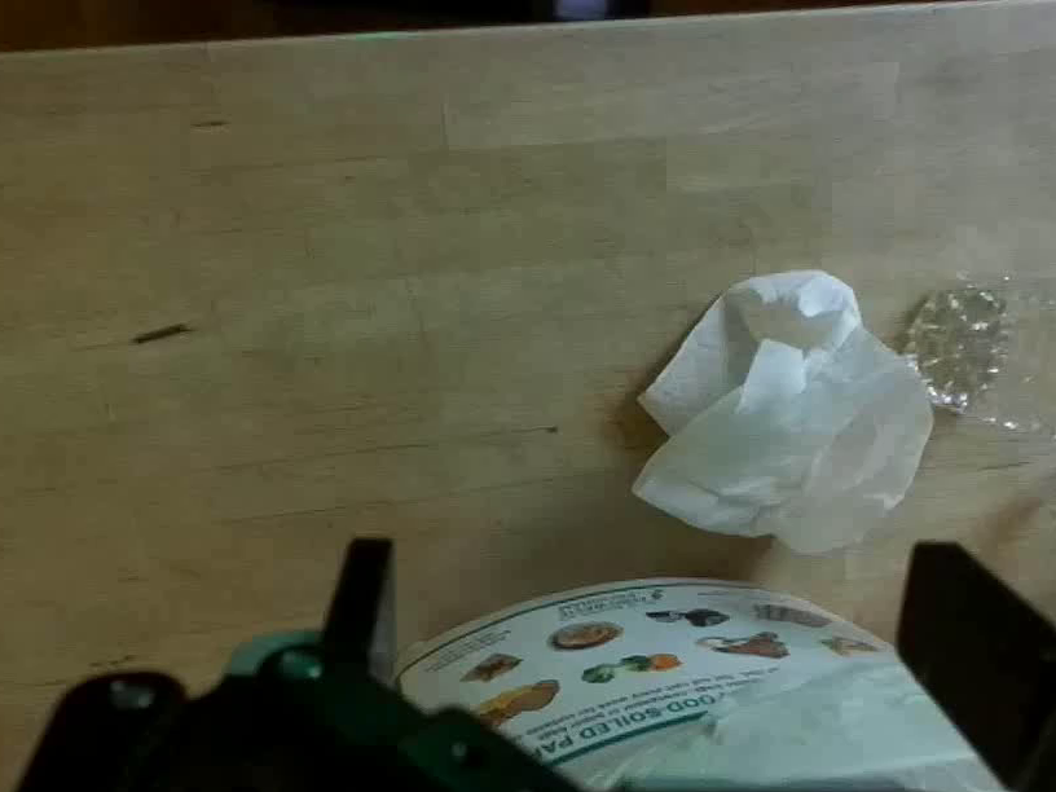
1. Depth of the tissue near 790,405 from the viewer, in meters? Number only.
0.39
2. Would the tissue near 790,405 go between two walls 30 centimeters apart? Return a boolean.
true
